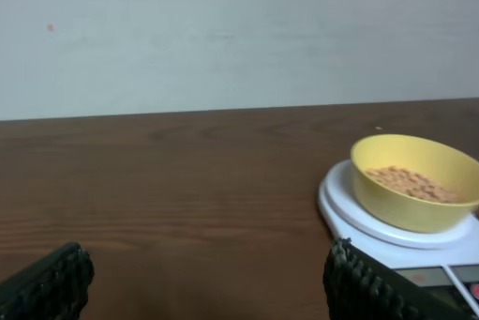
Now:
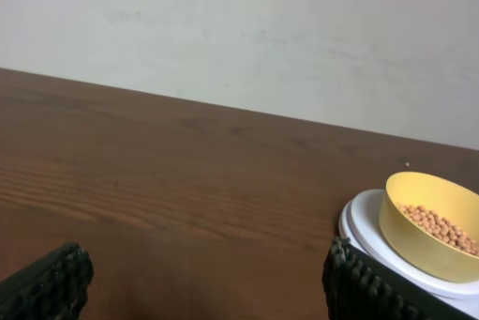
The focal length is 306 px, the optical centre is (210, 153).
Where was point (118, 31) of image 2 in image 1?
[69, 60]
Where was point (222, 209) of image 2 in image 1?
[203, 214]
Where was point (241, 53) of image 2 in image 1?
[195, 57]
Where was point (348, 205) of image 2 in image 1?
[323, 182]
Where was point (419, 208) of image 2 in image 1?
[391, 169]
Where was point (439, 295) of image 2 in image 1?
[423, 249]
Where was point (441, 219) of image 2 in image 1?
[413, 174]
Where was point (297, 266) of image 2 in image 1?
[286, 252]
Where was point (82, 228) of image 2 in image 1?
hidden
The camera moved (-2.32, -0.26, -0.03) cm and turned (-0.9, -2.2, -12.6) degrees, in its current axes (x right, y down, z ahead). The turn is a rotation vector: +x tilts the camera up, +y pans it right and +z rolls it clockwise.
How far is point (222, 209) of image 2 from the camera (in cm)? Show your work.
Same point in image 1: (203, 214)
Lens distortion: small
Without the rotation = (203, 214) rotated by (0.9, 2.2, 12.6) degrees = (202, 207)
Disparity in x = 202 − 222 = -20 px
Pixels from centre = 202 − 210 = -8 px
Depth = (focal length × move right − pixels from centre × move ahead) ÷ disparity = (306 × (-2.32) − (-8) × (-0.03)) ÷ (-20) = (-709.92 − 0.24) ÷ (-20) = -710.16 ÷ (-20) = 35.5 cm
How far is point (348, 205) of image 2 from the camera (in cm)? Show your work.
Same point in image 1: (323, 182)
Lens distortion: small
Without the rotation = (323, 182) rotated by (0.9, 2.2, 12.6) degrees = (328, 203)
Disparity in x = 328 − 348 = -20 px
Pixels from centre = 328 − 210 = 118 px
Depth = (focal length × move right − pixels from centre × move ahead) ÷ disparity = (306 × (-2.32) − 118 × (-0.03)) ÷ (-20) = (-709.92 − (-3.54)) ÷ (-20) = -706.38 ÷ (-20) = 35.3 cm
